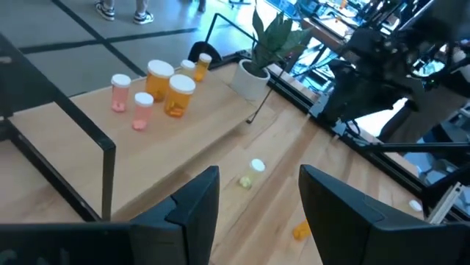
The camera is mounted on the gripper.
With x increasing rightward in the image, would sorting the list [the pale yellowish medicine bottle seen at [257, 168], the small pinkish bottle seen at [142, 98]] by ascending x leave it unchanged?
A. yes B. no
B
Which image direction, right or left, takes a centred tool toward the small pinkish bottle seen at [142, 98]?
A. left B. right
A
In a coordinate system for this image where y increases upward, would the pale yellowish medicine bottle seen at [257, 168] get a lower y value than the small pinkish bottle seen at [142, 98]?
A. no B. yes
B
